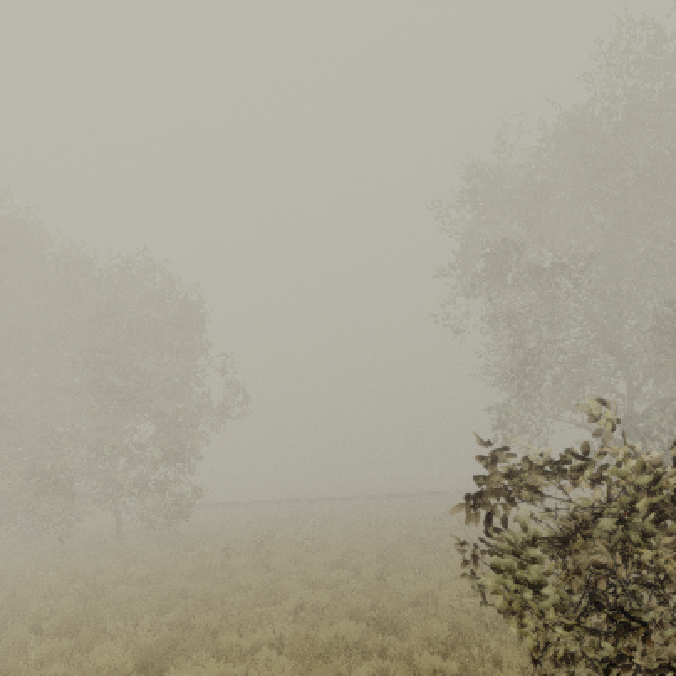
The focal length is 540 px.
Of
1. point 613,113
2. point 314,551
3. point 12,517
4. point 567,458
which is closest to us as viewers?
point 567,458

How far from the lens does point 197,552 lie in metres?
17.5

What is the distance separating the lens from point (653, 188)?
1850 cm

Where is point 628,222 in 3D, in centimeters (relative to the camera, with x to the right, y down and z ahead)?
(1108, -426, 2068)

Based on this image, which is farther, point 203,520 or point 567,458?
point 203,520

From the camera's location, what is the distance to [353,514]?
27.6m

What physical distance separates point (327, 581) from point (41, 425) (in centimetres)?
1522

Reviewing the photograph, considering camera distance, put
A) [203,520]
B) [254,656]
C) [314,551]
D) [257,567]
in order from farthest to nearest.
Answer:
[203,520], [314,551], [257,567], [254,656]

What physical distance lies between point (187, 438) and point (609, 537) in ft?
66.0

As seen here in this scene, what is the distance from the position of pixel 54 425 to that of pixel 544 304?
20.0 meters

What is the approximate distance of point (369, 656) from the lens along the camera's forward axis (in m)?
8.35

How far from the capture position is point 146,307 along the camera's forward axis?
75.1 feet

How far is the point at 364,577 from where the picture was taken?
12158 millimetres

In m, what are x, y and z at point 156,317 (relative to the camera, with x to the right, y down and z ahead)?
(-7.55, -0.67, 23.19)

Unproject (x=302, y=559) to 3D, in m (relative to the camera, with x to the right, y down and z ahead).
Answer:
(-1.11, 7.10, 16.37)

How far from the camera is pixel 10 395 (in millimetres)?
23990

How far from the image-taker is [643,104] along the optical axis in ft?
63.8

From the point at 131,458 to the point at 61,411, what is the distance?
5.33m

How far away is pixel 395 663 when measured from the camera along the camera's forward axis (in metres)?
7.47

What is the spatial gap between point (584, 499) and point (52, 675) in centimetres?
824

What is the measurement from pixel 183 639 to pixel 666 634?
799 cm

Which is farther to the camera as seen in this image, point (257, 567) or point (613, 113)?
point (613, 113)

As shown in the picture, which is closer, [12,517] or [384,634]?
[384,634]
